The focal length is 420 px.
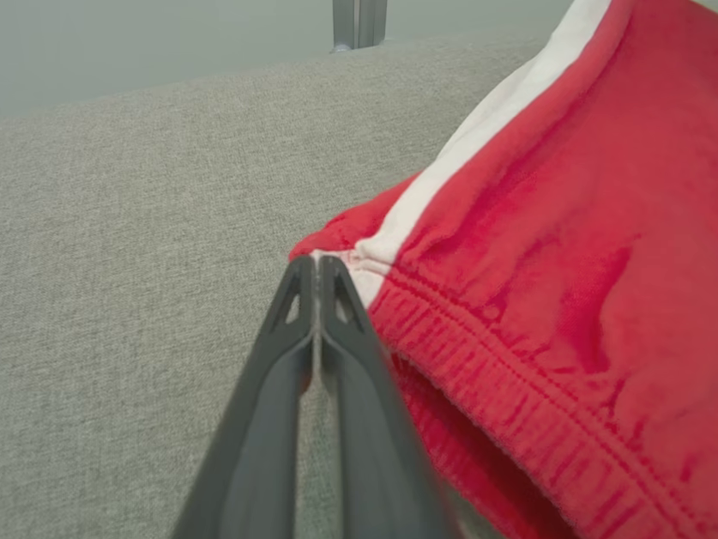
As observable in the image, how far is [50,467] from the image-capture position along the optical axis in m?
0.122

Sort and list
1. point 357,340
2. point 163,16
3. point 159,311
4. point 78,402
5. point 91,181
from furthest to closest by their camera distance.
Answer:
point 163,16 > point 91,181 > point 159,311 > point 78,402 > point 357,340

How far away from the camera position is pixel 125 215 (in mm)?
188

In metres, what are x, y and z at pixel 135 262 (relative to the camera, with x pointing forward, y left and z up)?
(0.171, 0.097, 0.003)

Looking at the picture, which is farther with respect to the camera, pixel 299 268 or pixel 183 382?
pixel 183 382

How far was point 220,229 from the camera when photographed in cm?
18.3

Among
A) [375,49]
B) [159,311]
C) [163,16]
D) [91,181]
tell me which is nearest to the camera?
[159,311]

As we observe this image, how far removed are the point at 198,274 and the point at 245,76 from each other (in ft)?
0.597

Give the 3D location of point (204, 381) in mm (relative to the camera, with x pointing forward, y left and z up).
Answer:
(141, 53, -39)

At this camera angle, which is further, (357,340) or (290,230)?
(290,230)

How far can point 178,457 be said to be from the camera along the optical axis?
0.414 feet

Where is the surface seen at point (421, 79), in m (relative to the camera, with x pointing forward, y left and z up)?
(0.273, -0.041, 0.124)

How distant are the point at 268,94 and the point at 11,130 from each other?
0.180 metres

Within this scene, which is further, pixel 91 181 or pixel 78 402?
pixel 91 181

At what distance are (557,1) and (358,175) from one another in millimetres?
660

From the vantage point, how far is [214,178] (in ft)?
0.674

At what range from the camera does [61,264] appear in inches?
6.68

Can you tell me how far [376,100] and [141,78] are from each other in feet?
1.497

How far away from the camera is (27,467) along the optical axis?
122 millimetres

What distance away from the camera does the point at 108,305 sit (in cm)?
15.7

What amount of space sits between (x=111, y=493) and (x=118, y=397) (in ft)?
0.099

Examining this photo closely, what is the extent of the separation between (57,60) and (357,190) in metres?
0.545

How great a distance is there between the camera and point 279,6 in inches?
21.11
